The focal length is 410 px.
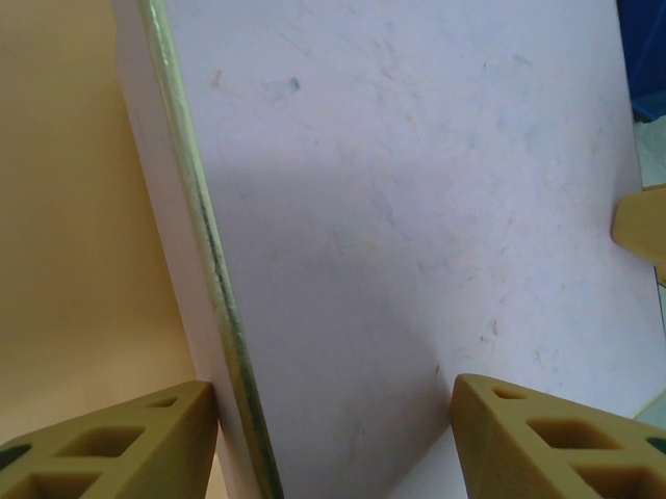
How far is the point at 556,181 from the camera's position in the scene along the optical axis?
11.5 cm

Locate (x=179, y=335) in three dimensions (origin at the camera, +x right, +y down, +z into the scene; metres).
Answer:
(-0.052, 0.031, 0.142)

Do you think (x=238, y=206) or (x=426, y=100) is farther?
(x=426, y=100)

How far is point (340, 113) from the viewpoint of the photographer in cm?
8.0

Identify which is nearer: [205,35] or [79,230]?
[205,35]

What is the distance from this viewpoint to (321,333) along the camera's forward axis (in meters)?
0.08

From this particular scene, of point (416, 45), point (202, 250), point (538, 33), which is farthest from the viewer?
point (538, 33)

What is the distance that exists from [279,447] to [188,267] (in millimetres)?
38

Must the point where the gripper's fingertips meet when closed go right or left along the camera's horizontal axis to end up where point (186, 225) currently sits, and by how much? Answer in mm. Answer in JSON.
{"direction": "left", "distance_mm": 26}

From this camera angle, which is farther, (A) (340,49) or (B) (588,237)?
(B) (588,237)

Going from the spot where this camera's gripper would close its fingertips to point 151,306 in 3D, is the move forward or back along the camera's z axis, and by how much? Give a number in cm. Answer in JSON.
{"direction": "forward", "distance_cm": 4.3}

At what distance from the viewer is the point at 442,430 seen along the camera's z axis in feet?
0.30

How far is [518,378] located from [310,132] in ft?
0.27

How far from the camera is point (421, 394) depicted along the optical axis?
0.09 meters

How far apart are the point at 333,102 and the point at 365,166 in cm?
1.4

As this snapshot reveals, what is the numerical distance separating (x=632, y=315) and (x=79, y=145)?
0.622 feet

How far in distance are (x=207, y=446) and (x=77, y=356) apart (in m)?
0.07

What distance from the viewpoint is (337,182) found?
0.08m

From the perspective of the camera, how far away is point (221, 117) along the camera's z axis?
69 millimetres

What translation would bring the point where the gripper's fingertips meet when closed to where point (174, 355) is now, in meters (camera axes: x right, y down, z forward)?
(-0.055, 0.003, 0.047)

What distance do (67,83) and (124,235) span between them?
5.0 centimetres

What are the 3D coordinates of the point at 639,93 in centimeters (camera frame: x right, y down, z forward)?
(23.5, -11.7, 30.4)

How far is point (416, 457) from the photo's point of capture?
0.289ft

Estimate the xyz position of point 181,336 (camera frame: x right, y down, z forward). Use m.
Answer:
(-0.052, 0.031, 0.142)

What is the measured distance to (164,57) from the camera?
65mm

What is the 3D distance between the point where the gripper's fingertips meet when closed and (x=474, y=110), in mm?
76

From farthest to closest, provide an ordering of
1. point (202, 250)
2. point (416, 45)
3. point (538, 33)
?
1. point (538, 33)
2. point (416, 45)
3. point (202, 250)
